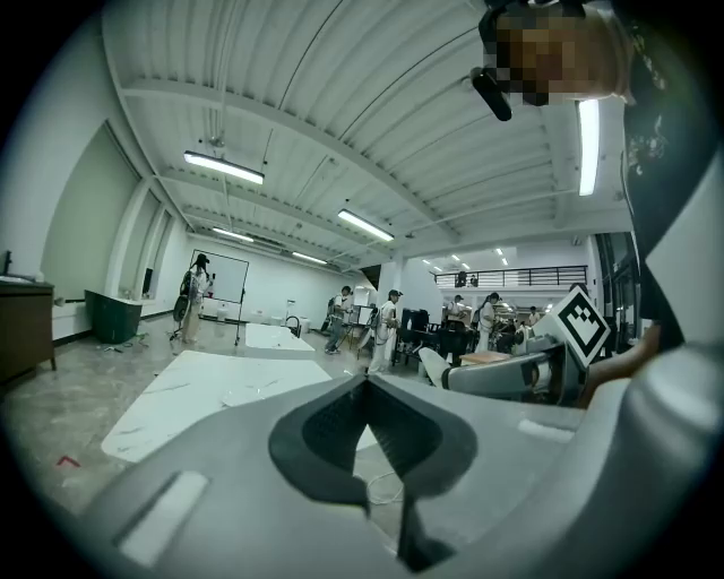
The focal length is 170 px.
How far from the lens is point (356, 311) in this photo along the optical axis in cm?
394.4

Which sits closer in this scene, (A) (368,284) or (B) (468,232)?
(B) (468,232)

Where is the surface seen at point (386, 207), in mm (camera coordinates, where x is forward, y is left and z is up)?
(2826, -404, 1463)

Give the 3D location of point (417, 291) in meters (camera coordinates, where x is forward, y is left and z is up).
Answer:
(4.738, -1.555, -0.027)

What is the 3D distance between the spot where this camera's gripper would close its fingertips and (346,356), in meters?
3.942

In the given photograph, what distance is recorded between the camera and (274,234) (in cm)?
431.4

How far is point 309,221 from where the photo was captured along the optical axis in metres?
3.341

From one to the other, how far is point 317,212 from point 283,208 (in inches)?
26.91

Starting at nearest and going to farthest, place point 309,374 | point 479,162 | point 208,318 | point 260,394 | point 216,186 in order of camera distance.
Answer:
1. point 260,394
2. point 309,374
3. point 479,162
4. point 216,186
5. point 208,318

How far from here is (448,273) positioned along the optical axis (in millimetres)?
4870

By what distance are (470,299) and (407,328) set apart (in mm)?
2510

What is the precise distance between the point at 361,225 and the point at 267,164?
70.45 inches

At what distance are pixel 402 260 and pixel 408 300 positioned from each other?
109.0 centimetres

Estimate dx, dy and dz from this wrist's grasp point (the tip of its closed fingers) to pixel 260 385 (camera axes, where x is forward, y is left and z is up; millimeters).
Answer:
(446, 406, -316)

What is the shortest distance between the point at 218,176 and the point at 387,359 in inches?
199.86

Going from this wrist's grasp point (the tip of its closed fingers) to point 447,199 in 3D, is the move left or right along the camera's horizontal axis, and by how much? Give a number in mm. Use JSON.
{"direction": "right", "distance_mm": 1280}

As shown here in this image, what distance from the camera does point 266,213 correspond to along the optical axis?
3.403m

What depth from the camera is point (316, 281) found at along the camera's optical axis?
5.031 metres

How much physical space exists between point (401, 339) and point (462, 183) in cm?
324.4

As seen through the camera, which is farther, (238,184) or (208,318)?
(208,318)

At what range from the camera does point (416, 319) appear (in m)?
4.242

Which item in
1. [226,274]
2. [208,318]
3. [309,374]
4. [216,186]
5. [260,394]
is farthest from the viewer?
[208,318]

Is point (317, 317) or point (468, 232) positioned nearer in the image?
point (468, 232)

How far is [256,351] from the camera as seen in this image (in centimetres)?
152.5

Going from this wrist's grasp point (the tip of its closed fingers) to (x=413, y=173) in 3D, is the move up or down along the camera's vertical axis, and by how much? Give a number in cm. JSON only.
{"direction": "up", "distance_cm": 158.8}

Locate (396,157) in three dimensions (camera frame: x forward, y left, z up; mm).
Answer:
(1731, -397, 1594)

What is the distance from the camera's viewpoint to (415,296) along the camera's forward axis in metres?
4.685
